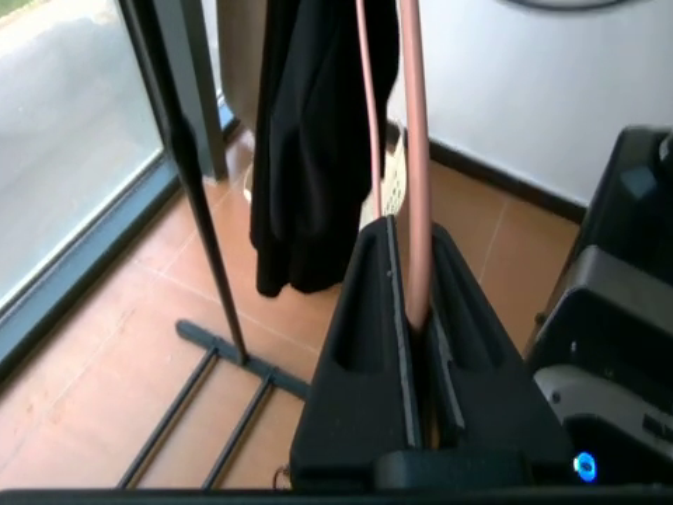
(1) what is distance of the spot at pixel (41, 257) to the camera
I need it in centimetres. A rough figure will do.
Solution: Approximately 123 centimetres.
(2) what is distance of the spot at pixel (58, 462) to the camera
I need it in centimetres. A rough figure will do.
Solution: Somewhere near 104 centimetres.
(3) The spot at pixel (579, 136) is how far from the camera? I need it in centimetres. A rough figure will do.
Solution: 137 centimetres, roughly.
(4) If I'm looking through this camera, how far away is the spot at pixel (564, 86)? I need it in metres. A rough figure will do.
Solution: Roughly 1.27 metres from the viewpoint.
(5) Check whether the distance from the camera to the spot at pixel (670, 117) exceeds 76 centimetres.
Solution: yes
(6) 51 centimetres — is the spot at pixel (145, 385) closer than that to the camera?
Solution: no
